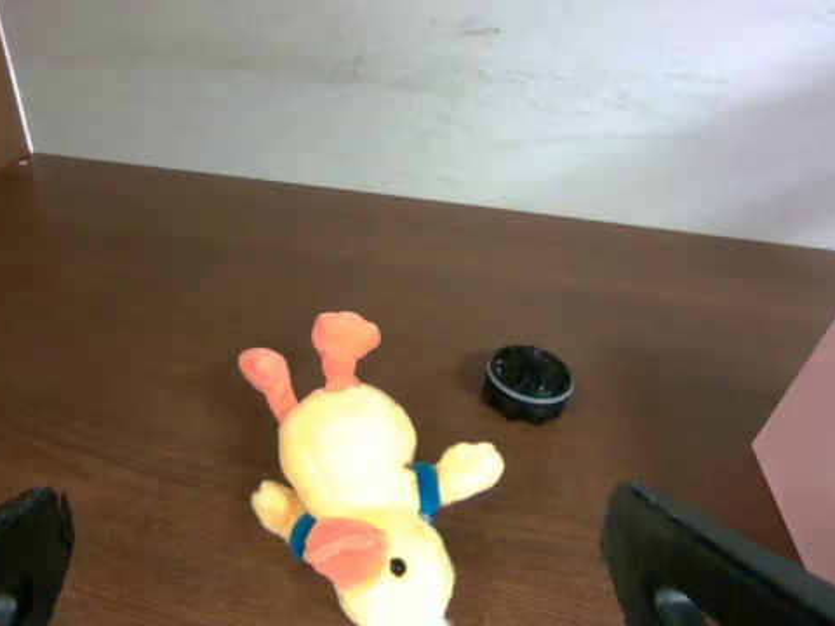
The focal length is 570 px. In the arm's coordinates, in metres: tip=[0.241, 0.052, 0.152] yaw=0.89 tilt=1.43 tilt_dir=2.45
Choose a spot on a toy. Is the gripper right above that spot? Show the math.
Toy: pixel (352, 520)
Where the gripper would land: below the image
Gap right in the image ≈ 0.010 m
Gap up in the image ≈ 0.083 m
Image right, in the arm's axes = (cos(yaw), sin(yaw)) = (cos(0.89), sin(0.89)) = (0.629, 0.777)
Image up, in the arm's axes = (-sin(yaw), cos(yaw)) = (-0.777, 0.629)
Move = gap right * image right + gap up * image up = 0.010 * (0.629, 0.777) + 0.083 * (-0.777, 0.629) = (-0.058, 0.060) m
Goal = tip + move = (0.241, 0.052) + (-0.058, 0.060) = (0.183, 0.112) m
Distance to move = sqrt((-0.058)^2 + 0.060^2) = 0.083 m
Lined up (within 0.02 m)? 0.083 >= 0.02, so no
